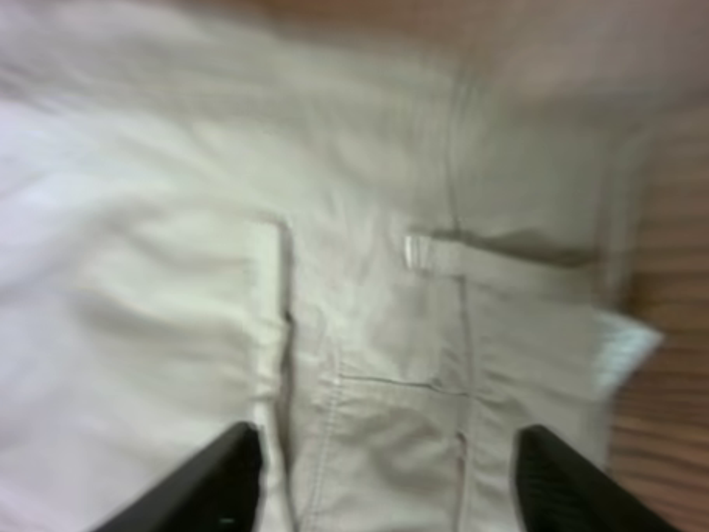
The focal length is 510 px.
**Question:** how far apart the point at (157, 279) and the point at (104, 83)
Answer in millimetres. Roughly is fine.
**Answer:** 95 mm

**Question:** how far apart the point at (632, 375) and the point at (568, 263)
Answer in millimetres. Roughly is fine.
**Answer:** 48 mm

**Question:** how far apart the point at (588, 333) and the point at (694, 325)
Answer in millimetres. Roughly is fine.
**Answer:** 35 mm

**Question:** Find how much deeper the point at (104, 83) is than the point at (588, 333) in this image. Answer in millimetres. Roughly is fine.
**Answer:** 62 mm

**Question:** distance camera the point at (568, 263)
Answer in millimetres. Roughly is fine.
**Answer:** 179 mm

